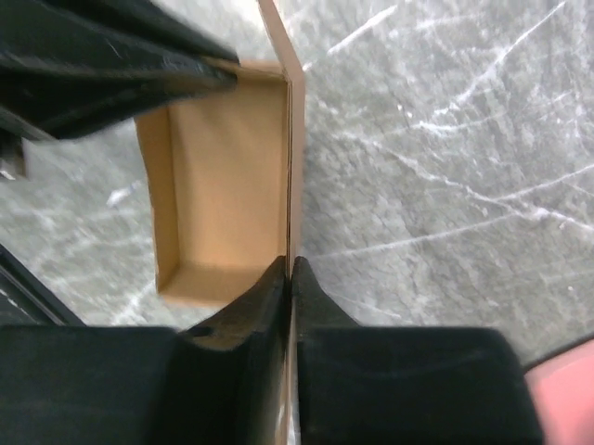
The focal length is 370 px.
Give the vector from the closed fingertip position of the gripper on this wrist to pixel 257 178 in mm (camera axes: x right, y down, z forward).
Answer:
(-29, -49, 118)

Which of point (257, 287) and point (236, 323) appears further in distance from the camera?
point (257, 287)

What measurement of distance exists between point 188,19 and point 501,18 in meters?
0.246

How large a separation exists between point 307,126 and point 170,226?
0.453 ft

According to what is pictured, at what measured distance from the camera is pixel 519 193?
342 millimetres

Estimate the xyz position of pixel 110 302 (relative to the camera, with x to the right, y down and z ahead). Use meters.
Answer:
(-0.187, 0.080, 0.352)

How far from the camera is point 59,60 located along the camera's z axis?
9.9 cm

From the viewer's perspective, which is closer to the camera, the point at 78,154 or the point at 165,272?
the point at 165,272

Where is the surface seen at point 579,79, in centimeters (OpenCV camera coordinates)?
(23.6, -12.1, 31.0)

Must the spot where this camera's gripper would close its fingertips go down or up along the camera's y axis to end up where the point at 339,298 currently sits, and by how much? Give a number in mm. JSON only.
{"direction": "down", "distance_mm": 61}

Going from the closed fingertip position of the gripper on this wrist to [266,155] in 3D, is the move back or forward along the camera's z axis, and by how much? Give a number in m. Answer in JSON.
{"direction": "forward", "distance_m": 0.106}

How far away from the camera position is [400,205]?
0.338m

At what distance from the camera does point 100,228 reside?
32.6cm

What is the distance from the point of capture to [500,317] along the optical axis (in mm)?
390

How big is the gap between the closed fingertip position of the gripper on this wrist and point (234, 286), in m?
0.146

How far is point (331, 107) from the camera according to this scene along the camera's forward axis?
30.4cm

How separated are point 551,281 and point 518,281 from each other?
0.038 m

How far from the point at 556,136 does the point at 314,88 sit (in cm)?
22.3

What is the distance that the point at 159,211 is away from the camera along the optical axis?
0.881ft

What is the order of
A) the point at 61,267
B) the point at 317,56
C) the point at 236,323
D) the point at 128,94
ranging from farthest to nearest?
the point at 61,267, the point at 317,56, the point at 128,94, the point at 236,323

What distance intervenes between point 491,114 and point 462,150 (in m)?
0.038

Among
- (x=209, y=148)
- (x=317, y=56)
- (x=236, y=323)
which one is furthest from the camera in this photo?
(x=317, y=56)

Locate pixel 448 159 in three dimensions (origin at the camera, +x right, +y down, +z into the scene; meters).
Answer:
(0.130, -0.054, 0.326)

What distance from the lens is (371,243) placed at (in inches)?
13.74

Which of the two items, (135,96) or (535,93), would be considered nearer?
(135,96)

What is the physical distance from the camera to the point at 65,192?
31.3cm

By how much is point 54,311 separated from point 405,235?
1.140 feet
